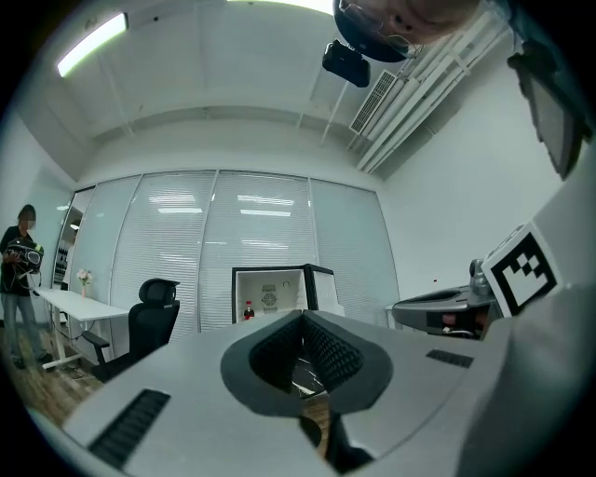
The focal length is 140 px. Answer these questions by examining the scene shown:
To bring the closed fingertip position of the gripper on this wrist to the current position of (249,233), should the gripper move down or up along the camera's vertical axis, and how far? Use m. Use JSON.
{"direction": "up", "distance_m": 0.116}

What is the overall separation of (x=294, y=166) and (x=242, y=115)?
1.403 m

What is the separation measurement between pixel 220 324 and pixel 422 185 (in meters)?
2.670

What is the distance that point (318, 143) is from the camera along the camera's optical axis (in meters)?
2.029

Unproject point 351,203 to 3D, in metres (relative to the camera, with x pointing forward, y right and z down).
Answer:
(1.793, 0.702, -0.487)

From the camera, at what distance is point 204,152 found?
4.869 feet

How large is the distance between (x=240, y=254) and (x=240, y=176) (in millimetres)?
947

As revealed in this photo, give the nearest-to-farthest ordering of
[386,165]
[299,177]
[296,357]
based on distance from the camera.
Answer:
[296,357]
[299,177]
[386,165]

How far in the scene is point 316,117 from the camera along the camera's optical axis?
73.42 inches

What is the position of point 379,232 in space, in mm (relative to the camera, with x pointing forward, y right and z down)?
(1772, 1098, -100)

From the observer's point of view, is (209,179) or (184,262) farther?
(209,179)

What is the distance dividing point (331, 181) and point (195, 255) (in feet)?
5.993

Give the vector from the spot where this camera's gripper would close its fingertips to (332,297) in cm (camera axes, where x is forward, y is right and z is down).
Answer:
(86.8, 24.0, 37.4)

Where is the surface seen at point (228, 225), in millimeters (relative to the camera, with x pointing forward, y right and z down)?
(1299, -696, -137)

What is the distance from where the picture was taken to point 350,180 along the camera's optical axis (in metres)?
1.924

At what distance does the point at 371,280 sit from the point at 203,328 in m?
1.771

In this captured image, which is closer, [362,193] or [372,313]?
[372,313]

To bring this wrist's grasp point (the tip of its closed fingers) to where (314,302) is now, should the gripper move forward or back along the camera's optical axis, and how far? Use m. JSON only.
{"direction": "forward", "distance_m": 0.620}

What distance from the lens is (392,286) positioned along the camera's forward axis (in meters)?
1.559

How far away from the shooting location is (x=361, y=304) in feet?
4.530

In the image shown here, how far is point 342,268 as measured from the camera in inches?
57.25

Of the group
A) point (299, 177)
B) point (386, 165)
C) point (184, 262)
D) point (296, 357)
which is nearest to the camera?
point (296, 357)

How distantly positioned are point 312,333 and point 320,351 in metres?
0.014

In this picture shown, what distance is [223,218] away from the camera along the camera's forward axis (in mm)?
1310

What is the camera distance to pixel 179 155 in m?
1.378

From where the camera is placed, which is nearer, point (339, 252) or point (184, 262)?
point (184, 262)

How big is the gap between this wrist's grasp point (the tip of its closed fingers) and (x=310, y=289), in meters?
0.690
